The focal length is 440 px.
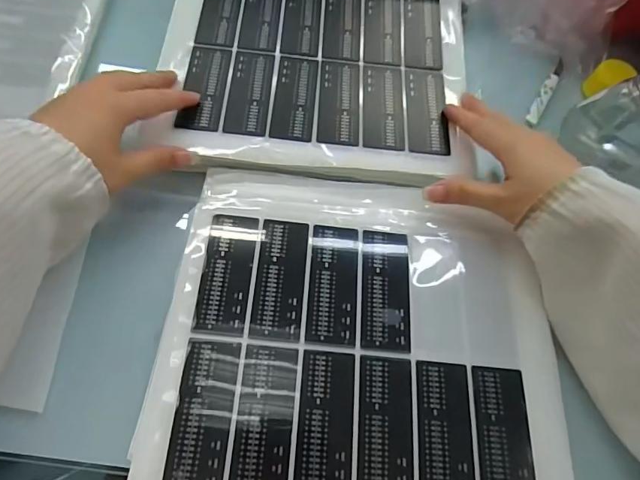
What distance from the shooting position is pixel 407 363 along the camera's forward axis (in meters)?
0.31

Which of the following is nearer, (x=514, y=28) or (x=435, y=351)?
(x=435, y=351)

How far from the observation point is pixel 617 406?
0.30 metres

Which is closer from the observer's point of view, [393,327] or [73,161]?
[73,161]

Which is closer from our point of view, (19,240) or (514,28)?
(19,240)

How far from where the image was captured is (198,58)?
15.41 inches

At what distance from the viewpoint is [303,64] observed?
1.323ft

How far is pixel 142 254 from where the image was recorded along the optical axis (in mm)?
357

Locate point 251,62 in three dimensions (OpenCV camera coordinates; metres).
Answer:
(-0.062, -0.158, 0.396)

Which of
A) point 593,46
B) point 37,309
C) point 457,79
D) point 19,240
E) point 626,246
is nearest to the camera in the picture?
point 19,240

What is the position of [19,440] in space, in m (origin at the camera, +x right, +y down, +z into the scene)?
(-0.195, 0.130, 0.280)

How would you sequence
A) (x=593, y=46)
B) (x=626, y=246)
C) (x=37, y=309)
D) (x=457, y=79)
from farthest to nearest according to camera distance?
(x=593, y=46) > (x=457, y=79) > (x=37, y=309) > (x=626, y=246)

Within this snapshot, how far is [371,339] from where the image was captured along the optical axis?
12.21 inches

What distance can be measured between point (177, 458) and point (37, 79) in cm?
33.7

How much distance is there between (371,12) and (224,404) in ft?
1.24

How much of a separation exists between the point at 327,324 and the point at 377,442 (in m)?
0.08

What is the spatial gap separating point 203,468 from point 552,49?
520 millimetres

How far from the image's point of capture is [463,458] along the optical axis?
0.28 metres

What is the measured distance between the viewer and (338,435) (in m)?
0.28

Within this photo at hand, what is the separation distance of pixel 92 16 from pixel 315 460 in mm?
442

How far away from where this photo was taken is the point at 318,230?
13.55 inches

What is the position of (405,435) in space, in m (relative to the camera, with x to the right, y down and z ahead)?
(0.054, 0.125, 0.285)
